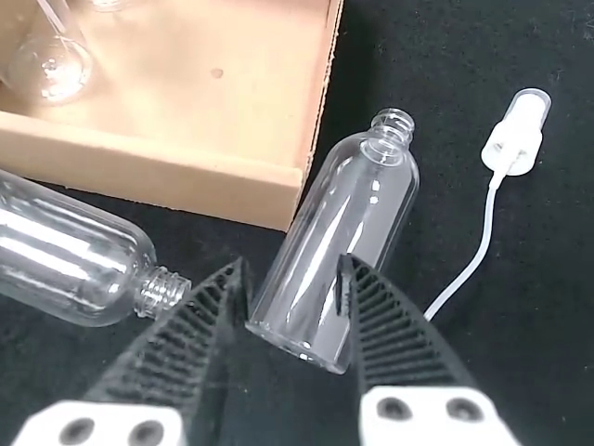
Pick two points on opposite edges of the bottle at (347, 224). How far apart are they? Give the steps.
Actual span ≈ 10.9 cm
Endpoints: (293, 353), (396, 109)
Span in pixels = √((396 - 293)² + (353 - 109)²) = 265 px
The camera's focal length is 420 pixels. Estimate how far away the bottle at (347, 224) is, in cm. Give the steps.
Distance = focal length × actual span / span in pixels = 420 × 10.9 / 265 = 17.3 cm
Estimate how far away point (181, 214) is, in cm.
19.1
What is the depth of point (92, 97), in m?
0.207
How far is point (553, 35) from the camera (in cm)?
23.9
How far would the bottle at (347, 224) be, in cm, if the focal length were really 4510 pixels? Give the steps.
Distance = focal length × actual span / span in pixels = 4510 × 10.9 / 265 = 185.5 cm
